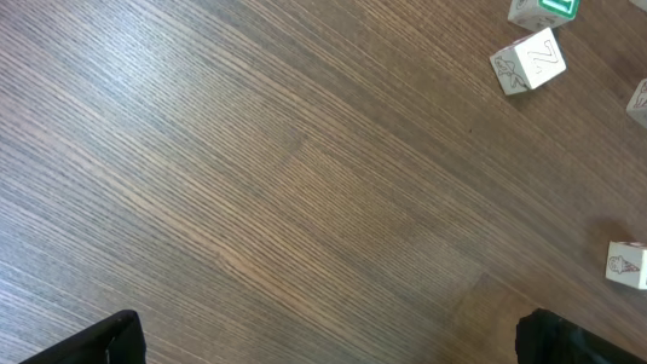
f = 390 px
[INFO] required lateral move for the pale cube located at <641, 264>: right
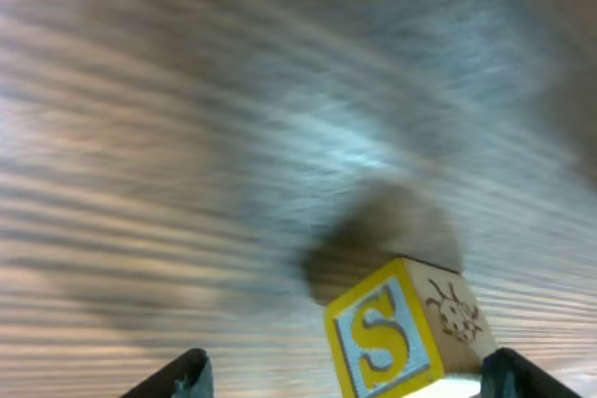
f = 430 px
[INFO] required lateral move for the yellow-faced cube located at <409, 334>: right
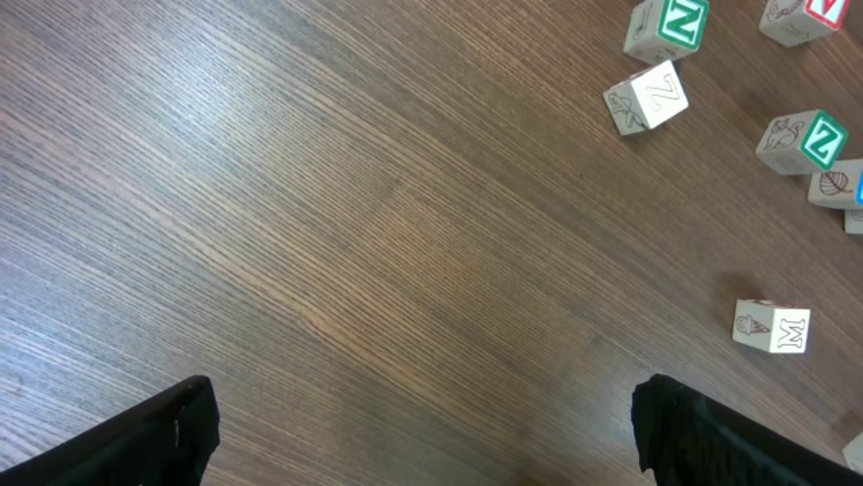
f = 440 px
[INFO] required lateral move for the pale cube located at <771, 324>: right
